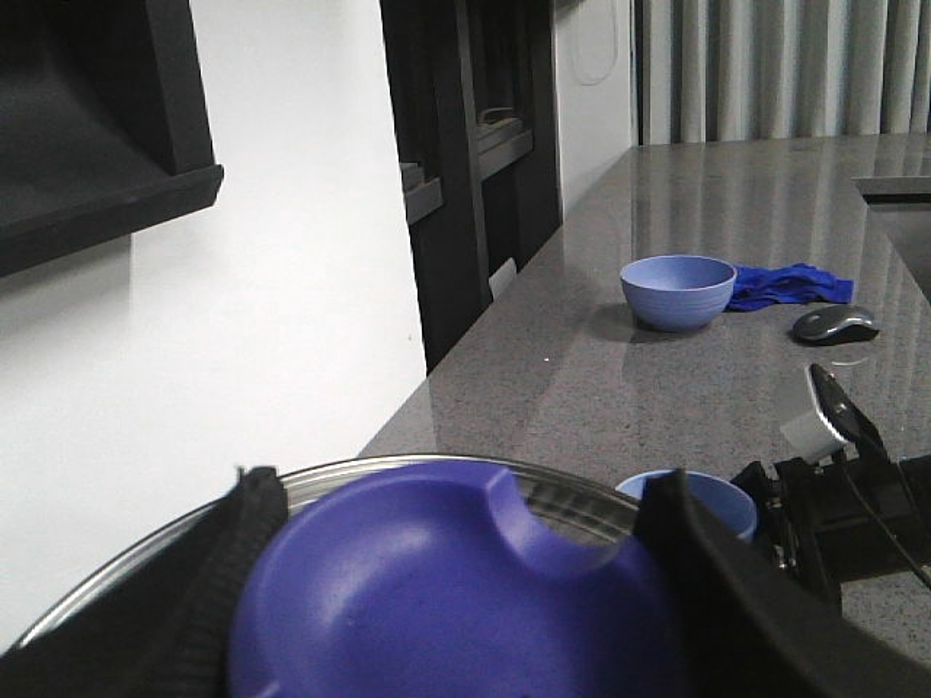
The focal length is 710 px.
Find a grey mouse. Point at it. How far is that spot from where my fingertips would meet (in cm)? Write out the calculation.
Where the fingertips would meet: pixel (463, 523), depth ≈ 11.6 cm
Grey mouse: pixel (834, 325), depth ≈ 84.7 cm
Forward = object depth − fingertip depth = 84.7 − 11.6 = 73.1 cm
Right of the fingertips ≈ 43.1 cm
Down from the fingertips ≈ -2.7 cm
Straight-line distance = √(forward² + right² + down²) = √(73.1² + 43.1² + (-2.7)²) = 84.9 cm
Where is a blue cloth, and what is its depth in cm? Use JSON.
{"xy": [786, 284], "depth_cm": 99.1}
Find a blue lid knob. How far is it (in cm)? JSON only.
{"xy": [438, 583], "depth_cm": 10.8}
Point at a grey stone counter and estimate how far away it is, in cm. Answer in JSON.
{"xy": [611, 394], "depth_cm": 78.7}
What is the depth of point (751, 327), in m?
0.919
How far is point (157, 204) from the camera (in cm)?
37.2
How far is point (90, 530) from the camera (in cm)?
41.2
